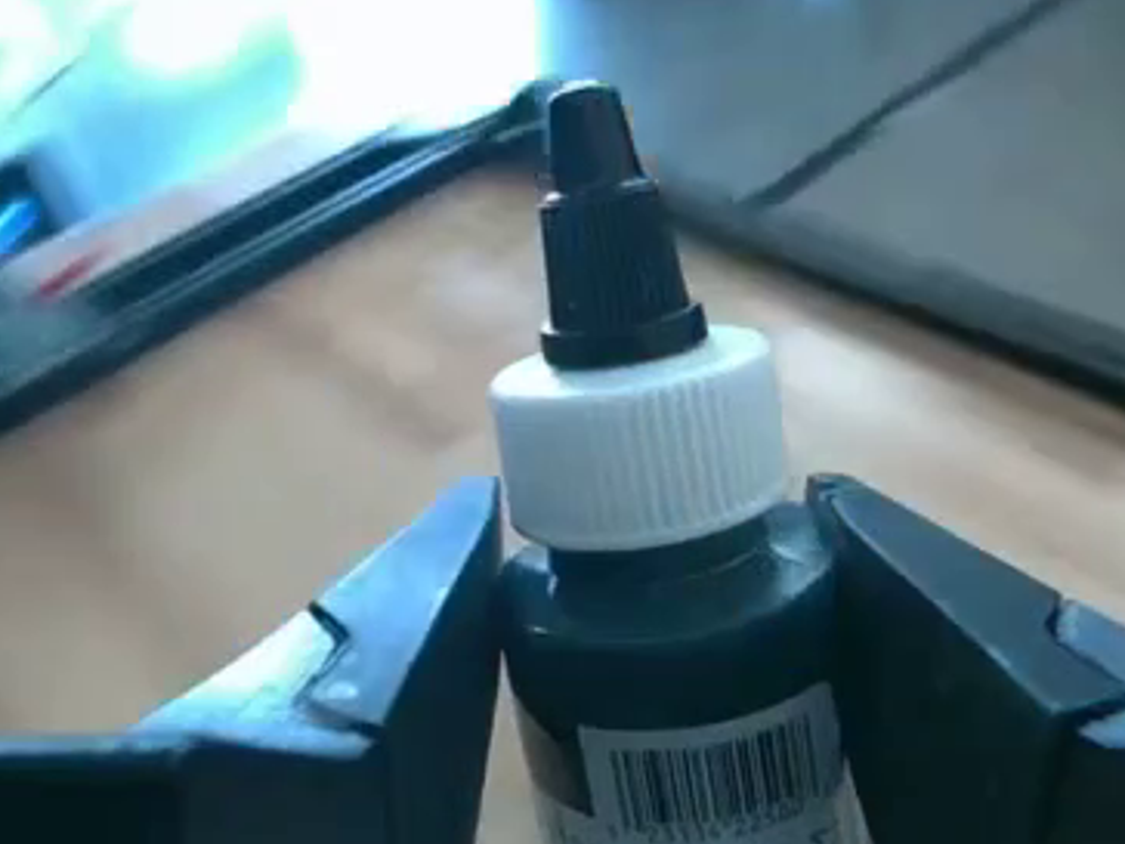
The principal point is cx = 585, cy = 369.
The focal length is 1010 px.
What translation vector, in meters, points from the camera to the labelled bottle? Axes: x right, y down, z forward. Answer: (0.008, 0.025, 0.086)
